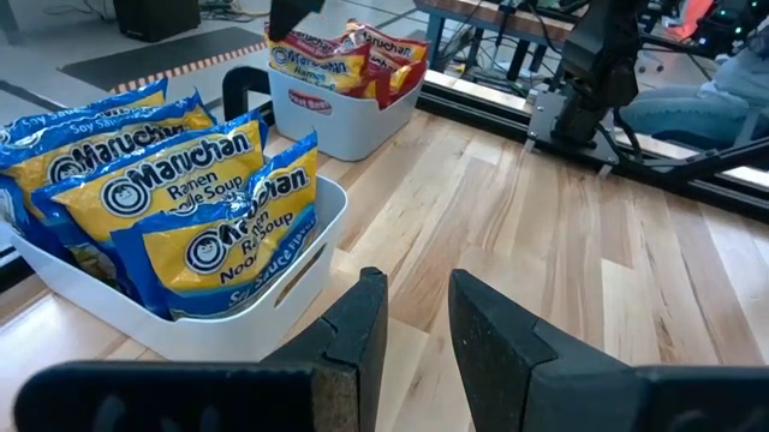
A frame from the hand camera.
Which way would a fan aimed from the blue Maruchan packet at (204,257) at the red-and-yellow Maruchan noodle packet at (406,48) push the air, left or right as seen by the camera? Right.
Which side of the gripper, from the camera's view, would a correct description put the blue Maruchan packet at (204,257) on, left or right? Left.
Taking image rows numbered from the top, is the row of the red-and-yellow Maruchan noodle packet at (406,48) minus the row of the blue Maruchan packet at (204,257) negative or positive? Negative.
Zoomed in at the top of this image and scrolling down, which of the blue Maruchan packet at (204,257) or the red-and-yellow Maruchan noodle packet at (406,48) comes into view first? The red-and-yellow Maruchan noodle packet.
